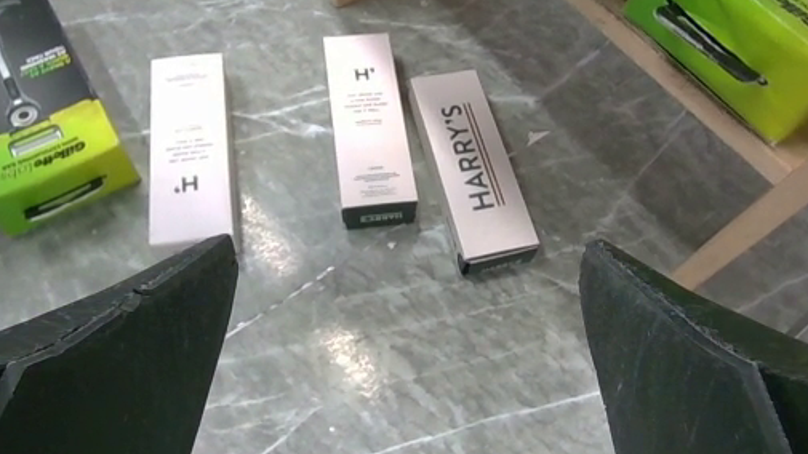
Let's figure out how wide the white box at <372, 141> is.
0.055 m
